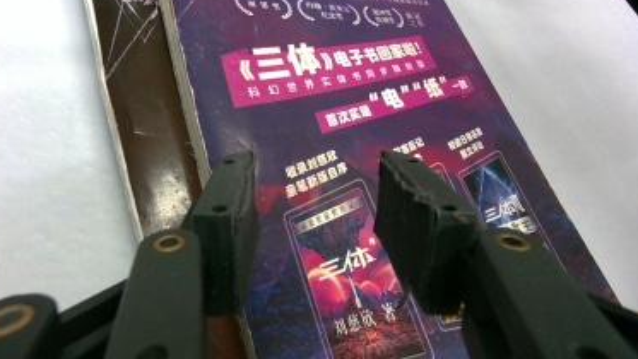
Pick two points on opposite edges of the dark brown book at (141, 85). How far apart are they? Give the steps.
Physical size ~ 2.7 cm
Edges: (102, 95), (174, 78)
Size in pixels = sqrt((174 - 102)**2 + (95 - 78)**2) = 74 px
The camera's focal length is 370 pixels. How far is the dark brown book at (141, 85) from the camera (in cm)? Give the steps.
Depth = focal length * physical size / size in pixels = 370 * 2.7 / 74 = 13.5 cm
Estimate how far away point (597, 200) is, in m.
0.24
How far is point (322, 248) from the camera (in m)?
0.13
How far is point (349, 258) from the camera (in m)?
0.14
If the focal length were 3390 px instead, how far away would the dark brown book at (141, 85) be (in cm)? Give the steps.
Depth = focal length * physical size / size in pixels = 3390 * 2.7 / 74 = 123.7 cm
